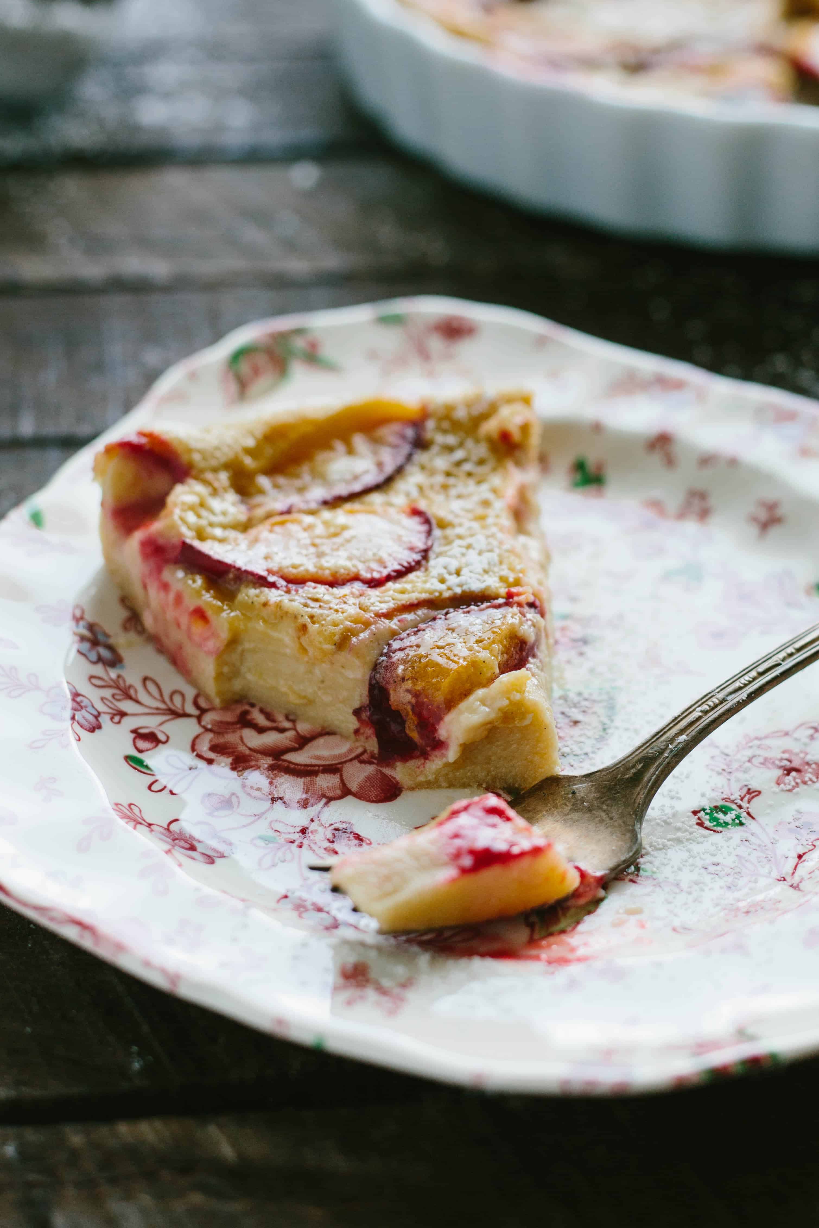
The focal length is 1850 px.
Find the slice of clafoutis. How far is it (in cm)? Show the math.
Location: (354, 576)
Edge pixels: (96, 462), (549, 664)
Span in the image = sqrt((549 - 96)^2 + (664 - 462)^2) = 496 px
Physical span: about 9.5 cm
Distance from the camera = focal length * physical span / span in the image = 1850 * 9.5 / 496 = 35.4 cm
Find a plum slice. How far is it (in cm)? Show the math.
Location: (318, 549)
Edge pixels: (171, 561), (431, 537)
Span in the image = sqrt((431 - 171)^2 + (561 - 537)^2) = 261 px
Physical span: about 5.0 cm
Distance from the camera = focal length * physical span / span in the image = 1850 * 5.0 / 261 = 35.4 cm
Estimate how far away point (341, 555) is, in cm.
35.1
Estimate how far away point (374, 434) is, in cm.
38.2
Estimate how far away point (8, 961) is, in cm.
30.9
